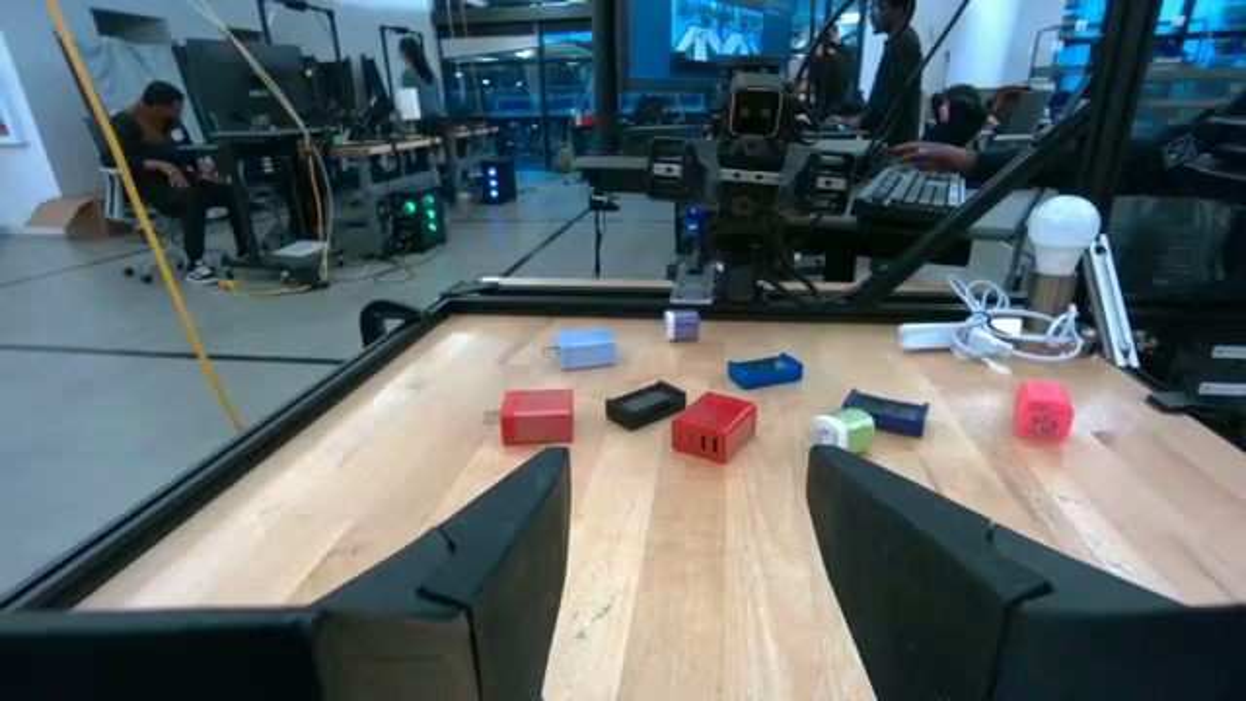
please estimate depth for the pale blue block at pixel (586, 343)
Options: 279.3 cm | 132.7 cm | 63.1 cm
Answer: 63.1 cm
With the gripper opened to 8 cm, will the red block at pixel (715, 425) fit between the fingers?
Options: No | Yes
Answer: Yes
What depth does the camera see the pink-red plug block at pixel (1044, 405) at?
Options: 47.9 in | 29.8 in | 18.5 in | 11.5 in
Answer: 18.5 in
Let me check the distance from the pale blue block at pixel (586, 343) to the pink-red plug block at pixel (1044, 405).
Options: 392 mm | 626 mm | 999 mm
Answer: 392 mm
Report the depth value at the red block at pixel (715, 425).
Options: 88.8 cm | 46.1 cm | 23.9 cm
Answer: 46.1 cm
